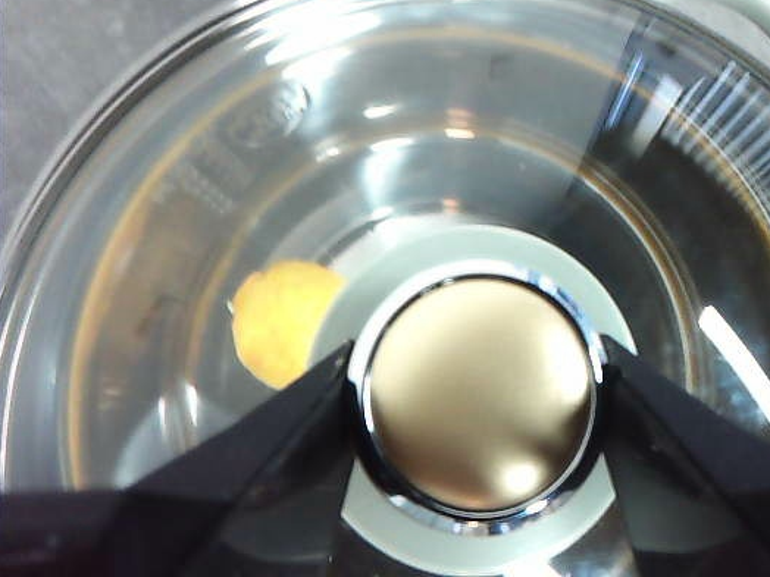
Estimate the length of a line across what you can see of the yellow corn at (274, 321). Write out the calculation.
Actual size ≈ 4.3 cm
Endpoints: (252, 373), (301, 260)
Apparent size = √((301 - 252)² + (373 - 260)²) = 123 px
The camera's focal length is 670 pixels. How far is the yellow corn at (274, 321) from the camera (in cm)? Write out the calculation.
Distance from the camera = focal length × actual size / apparent size = 670 × 4.3 / 123 = 23.4 cm
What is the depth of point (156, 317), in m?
0.196
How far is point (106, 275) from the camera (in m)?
0.173
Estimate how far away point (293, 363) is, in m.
0.228
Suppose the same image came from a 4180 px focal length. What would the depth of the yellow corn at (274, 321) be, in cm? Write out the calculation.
Distance from the camera = focal length × actual size / apparent size = 4180 × 4.3 / 123 = 146.1 cm
